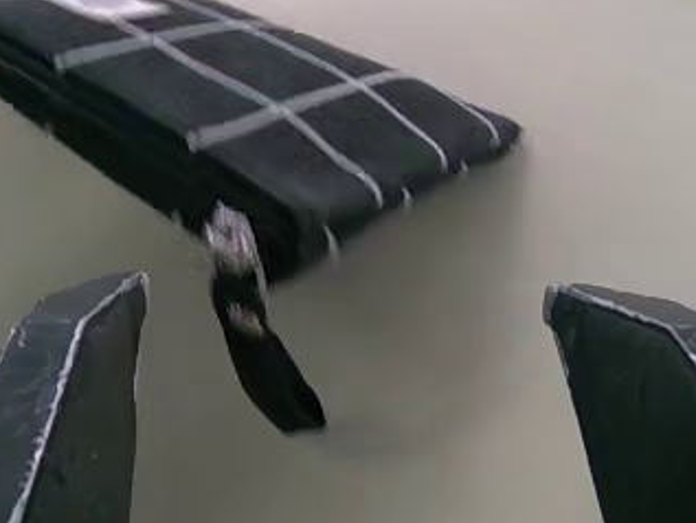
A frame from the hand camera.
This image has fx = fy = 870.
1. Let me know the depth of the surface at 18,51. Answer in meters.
Estimated at 0.178 m.
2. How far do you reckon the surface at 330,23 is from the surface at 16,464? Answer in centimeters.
Roughly 24.2 cm in a straight line.
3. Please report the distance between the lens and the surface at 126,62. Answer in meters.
The surface at 126,62 sits about 0.183 m away.
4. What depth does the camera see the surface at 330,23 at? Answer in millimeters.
Around 283 mm.
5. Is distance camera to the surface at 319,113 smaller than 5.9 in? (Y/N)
N.
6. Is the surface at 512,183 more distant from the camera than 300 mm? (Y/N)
N.
